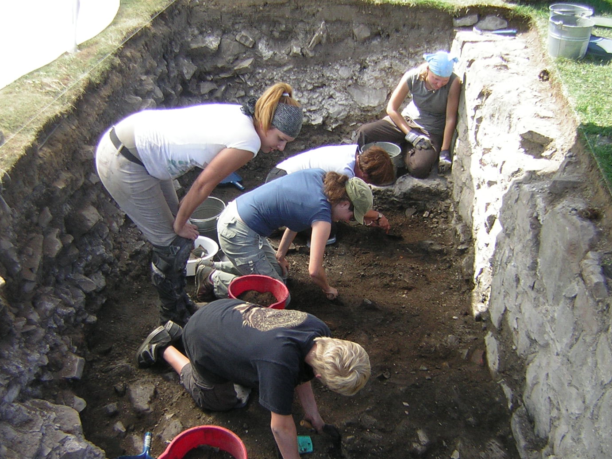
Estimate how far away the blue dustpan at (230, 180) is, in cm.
557.4
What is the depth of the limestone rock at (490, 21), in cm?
550.8
